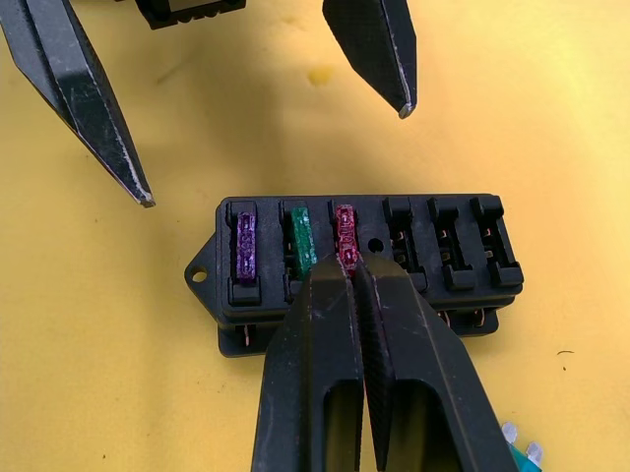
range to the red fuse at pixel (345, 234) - 11.2 centimetres.
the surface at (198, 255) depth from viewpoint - 12.6 centimetres.
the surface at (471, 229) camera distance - 12.2 centimetres.
